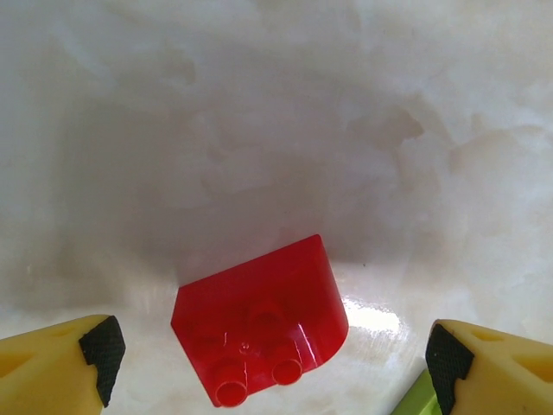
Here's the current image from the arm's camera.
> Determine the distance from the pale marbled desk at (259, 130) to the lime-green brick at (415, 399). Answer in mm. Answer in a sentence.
The pale marbled desk at (259, 130) and the lime-green brick at (415, 399) sit about 114 mm from each other.
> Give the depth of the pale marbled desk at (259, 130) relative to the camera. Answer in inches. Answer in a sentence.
The pale marbled desk at (259, 130) lies at roughly 3.8 in from the camera.
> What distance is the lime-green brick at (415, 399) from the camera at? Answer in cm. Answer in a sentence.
The distance between the lens and the lime-green brick at (415, 399) is 12.6 cm.
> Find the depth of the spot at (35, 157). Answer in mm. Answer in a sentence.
The range from the camera to the spot at (35, 157) is 90 mm.
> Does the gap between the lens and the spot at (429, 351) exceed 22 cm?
No.
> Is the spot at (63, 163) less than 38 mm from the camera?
No.
